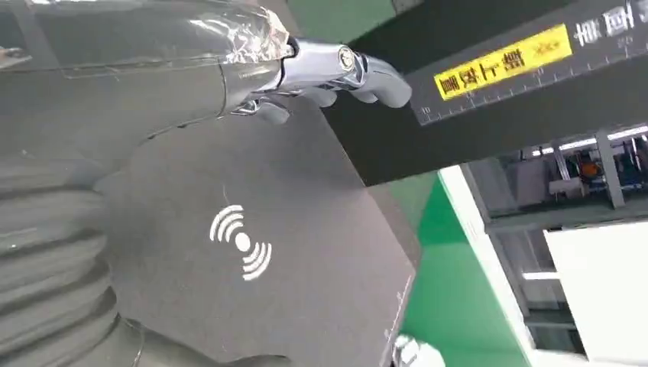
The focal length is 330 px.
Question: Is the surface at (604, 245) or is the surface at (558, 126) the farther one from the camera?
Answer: the surface at (604, 245)

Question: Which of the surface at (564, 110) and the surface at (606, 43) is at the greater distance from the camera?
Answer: the surface at (564, 110)

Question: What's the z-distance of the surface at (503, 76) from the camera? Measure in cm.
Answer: 23 cm

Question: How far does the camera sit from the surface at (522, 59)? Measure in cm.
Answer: 22 cm

